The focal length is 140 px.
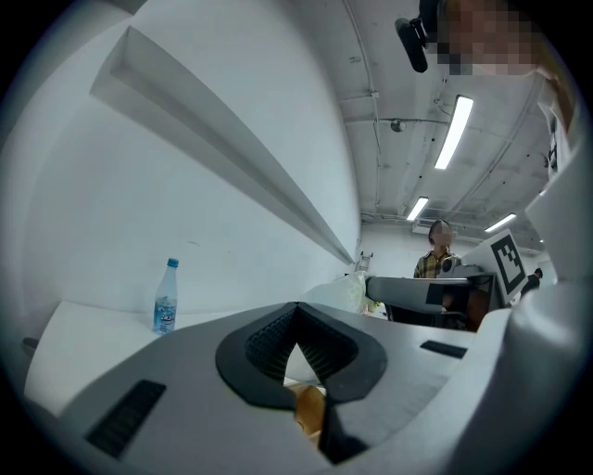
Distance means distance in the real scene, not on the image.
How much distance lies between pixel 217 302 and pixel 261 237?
39.3cm

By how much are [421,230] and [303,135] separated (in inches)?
179.16

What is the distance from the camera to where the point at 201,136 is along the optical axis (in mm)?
387

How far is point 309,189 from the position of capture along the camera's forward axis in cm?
82.1

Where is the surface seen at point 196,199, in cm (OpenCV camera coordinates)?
(-35.3, -13.3, 43.1)

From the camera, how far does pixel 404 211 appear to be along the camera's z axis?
10.694 feet

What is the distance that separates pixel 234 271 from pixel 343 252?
7.324 ft

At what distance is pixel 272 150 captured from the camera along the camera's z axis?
1.677 ft

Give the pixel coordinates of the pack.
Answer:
(338, 292)

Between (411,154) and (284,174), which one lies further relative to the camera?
(411,154)

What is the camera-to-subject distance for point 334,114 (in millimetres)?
1140

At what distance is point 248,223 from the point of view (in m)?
0.661

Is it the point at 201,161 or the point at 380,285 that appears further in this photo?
the point at 201,161

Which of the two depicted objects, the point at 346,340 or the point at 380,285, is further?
the point at 380,285

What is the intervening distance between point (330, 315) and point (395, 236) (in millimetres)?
4942

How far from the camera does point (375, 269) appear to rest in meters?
3.899

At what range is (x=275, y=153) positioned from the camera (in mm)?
527

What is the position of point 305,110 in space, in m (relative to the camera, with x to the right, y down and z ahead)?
(0.056, -0.758, 0.671)
